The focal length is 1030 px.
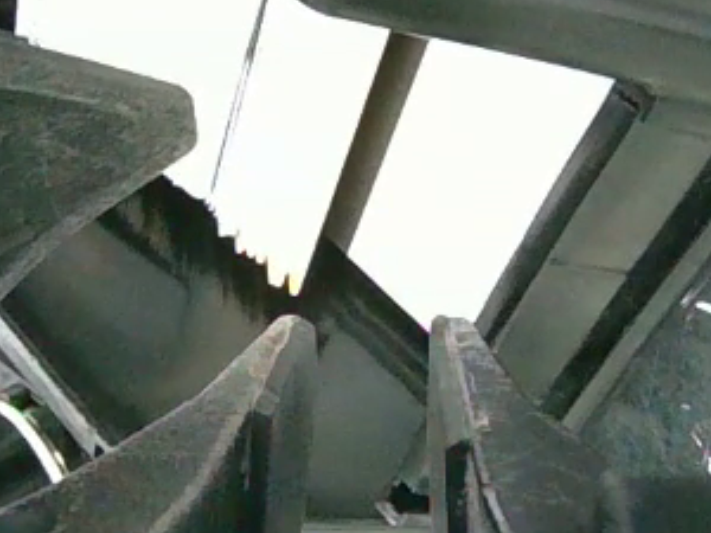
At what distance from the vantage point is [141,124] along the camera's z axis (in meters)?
0.150

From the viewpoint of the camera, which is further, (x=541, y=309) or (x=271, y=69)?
(x=271, y=69)

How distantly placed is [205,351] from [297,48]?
66 mm

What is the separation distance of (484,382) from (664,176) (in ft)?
0.119

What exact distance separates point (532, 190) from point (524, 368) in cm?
2.8

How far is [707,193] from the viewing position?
0.419ft

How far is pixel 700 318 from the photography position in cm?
17.9

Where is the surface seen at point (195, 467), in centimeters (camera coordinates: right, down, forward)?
(-1.4, 1.7, 9.0)

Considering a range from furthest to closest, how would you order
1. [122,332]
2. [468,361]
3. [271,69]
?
[122,332] > [271,69] > [468,361]

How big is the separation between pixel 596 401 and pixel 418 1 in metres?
0.082

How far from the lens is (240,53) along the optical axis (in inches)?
7.04

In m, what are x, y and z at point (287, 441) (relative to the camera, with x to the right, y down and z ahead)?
(-0.008, 0.022, 0.133)

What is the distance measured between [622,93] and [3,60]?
75mm

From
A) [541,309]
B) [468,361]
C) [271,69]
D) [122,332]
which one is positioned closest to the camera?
[468,361]

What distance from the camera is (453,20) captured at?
0.103 metres

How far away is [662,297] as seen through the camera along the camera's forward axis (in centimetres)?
14.2

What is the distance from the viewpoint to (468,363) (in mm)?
122

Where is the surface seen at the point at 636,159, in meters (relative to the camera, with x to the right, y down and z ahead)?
(0.035, -0.013, 0.125)

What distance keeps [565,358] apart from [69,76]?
8.1 cm

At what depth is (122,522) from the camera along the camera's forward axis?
7.7 centimetres

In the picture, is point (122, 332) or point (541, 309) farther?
point (122, 332)

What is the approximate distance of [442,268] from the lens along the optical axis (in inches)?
6.70

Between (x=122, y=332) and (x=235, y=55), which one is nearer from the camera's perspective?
(x=235, y=55)
